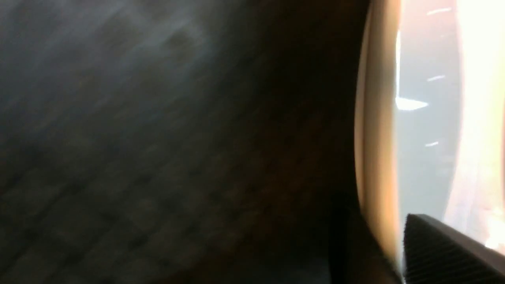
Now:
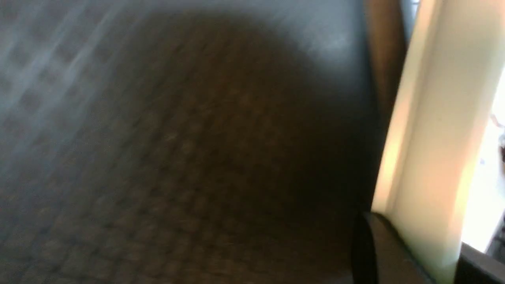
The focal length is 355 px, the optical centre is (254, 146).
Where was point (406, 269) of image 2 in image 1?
on the gripper
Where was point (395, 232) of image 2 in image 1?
on the gripper
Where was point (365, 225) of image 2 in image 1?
on the gripper
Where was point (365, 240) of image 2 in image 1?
on the gripper
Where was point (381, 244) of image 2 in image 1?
on the gripper
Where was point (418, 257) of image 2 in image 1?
on the gripper
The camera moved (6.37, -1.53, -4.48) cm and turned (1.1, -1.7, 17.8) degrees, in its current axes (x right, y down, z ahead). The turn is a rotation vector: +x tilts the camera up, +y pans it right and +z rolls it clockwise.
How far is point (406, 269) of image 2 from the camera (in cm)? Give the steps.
In image 1: it moves with the camera, so can't triangulate
Depth ≈ 8.7 cm
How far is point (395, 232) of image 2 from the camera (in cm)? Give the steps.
In image 1: it moves with the camera, so can't triangulate
Depth ≈ 10.2 cm
